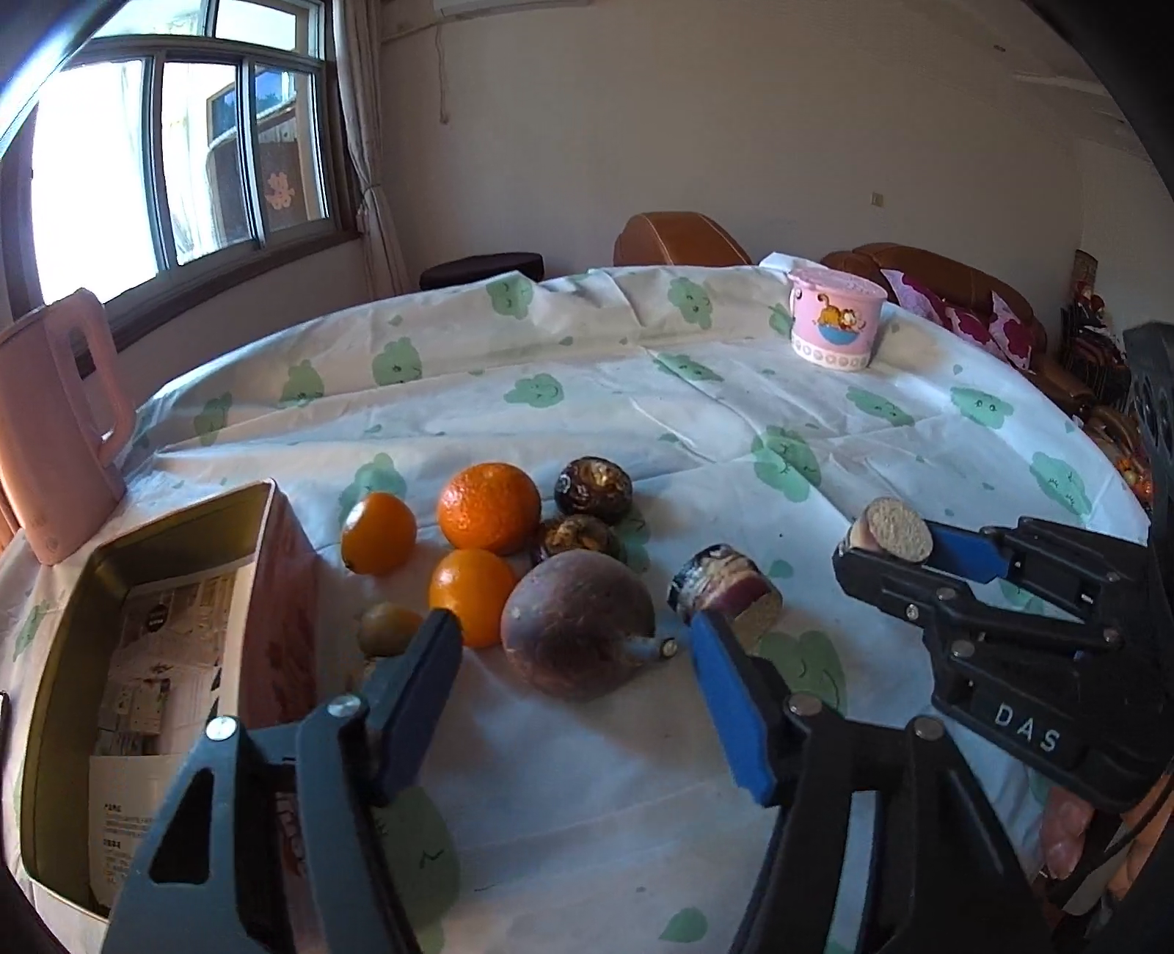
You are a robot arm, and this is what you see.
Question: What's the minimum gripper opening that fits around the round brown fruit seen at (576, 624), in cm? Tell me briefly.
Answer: Best guess: 4.6 centimeters.

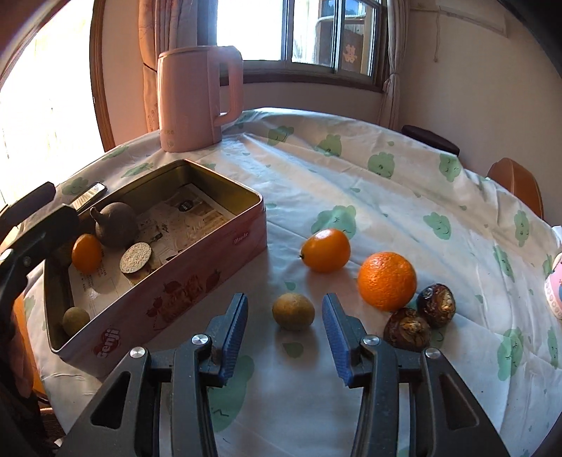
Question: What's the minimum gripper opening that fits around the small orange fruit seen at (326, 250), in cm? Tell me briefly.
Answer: Best guess: 3.9 centimeters.

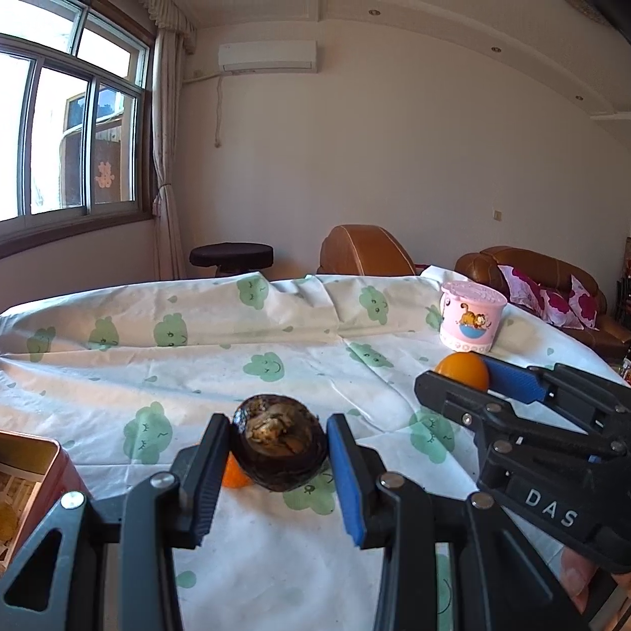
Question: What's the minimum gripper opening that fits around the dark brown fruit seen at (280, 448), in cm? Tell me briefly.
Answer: Best guess: 3.5 centimeters.

